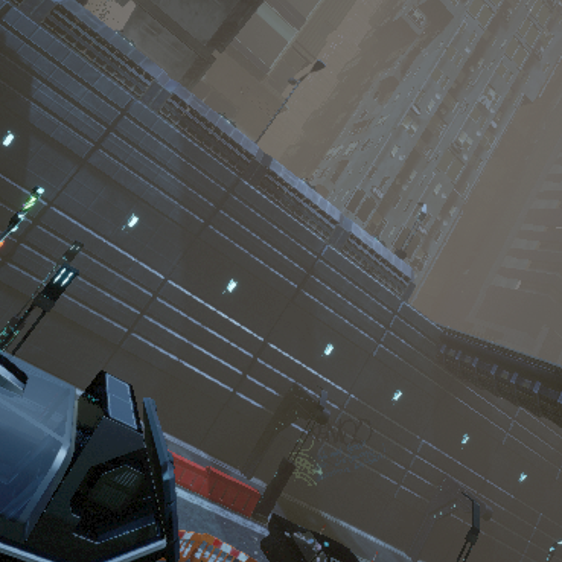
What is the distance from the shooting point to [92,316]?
22751 mm

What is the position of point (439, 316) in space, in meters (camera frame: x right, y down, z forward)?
(20.13, 4.11, 61.65)

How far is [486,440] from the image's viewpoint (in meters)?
32.5

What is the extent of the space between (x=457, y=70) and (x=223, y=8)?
29.7 metres

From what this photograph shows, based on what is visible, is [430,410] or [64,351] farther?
[430,410]

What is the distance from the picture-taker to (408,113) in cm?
4290

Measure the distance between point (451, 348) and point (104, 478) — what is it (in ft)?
84.4

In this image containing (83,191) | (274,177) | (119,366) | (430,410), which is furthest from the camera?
(430,410)

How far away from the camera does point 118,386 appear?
8.13 m

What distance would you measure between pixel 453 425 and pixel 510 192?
4244 centimetres

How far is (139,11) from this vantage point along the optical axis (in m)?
26.1

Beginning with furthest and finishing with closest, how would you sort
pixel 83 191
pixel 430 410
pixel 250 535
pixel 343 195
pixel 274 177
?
1. pixel 343 195
2. pixel 430 410
3. pixel 274 177
4. pixel 83 191
5. pixel 250 535

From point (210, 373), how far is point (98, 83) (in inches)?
573

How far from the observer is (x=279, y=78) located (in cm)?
4435

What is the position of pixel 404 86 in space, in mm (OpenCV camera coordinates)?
(12376, -19529, 45580)

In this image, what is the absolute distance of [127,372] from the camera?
78.3ft

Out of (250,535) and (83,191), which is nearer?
(250,535)

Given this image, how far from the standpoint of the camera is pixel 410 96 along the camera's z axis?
141ft

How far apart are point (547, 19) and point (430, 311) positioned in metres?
36.8

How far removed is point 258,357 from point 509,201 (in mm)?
49611

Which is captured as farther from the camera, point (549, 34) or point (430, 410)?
point (549, 34)

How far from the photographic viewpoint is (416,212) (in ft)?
147

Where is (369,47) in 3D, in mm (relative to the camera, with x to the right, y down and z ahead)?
(12279, -32365, 62754)
